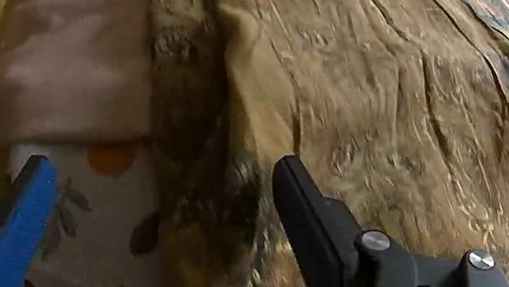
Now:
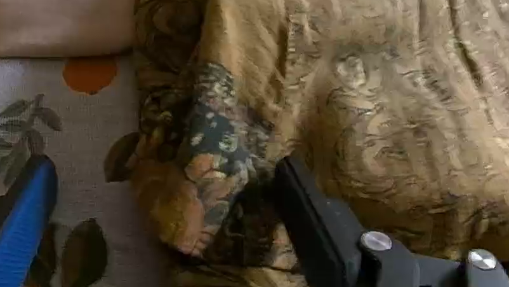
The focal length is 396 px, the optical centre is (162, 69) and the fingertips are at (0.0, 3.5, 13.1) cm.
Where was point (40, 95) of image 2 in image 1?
[68, 178]
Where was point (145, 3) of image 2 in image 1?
[162, 99]
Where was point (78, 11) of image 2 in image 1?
[99, 101]
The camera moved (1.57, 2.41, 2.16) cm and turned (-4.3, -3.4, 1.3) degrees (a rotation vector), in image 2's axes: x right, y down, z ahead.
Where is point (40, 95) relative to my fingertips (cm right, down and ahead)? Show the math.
In image 1: (68, 178)
Lens distortion: small
Without the rotation = (68, 178) rotated by (4.3, 3.4, -1.3) degrees = (96, 147)
Parallax in x = 96 - 40 = 56 px
Pixels from centre = 96 - 162 = -66 px
Depth = (focal length * move right - pixels from centre * move ahead) / parallax = (396 * 1.57 - (-66) * 2.16) / 56 = (621.72 - (-142.56)) / 56 = 764.28 / 56 = 13.6 cm
Right of the camera ≈ -4.4 cm
Down from the camera ≈ 0.9 cm
From the fingertips = (right, down, depth) - fingertips = (-4.4, 0.9, 13.6) - (0.0, 3.5, 13.1) = (-4.4, -2.6, 0.5) cm
Would the fingertips close on that exact spot? no
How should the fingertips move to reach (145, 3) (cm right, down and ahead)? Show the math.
In image 1: (162, 99)
Lens distortion: small
Without the rotation = (162, 99) rotated by (4.3, 3.4, -1.3) degrees = (186, 69)
Parallax in y = 69 - 3 = 66 px
Pixels from centre = 69 - 69 = 0 px
Depth = (focal length * move down - pixels from centre * move ahead) / parallax = (396 * 2.41 - 0 * 2.16) / 66 = (954.36 - 0) / 66 = 954.36 / 66 = 14.5 cm
Right of the camera = (x - centre x) * depth / focal length = (145 - 162) * 14.5 / 396 = -0.6 cm
Down from the camera = (y - centre y) * depth / focal length = (3 - 69) * 14.5 / 396 = -2.4 cm
From the fingertips = (right, down, depth) - fingertips = (-0.6, -2.4, 14.5) - (0.0, 3.5, 13.1) = (-0.6, -5.9, 1.4) cm
Would the fingertips close on that exact spot? no
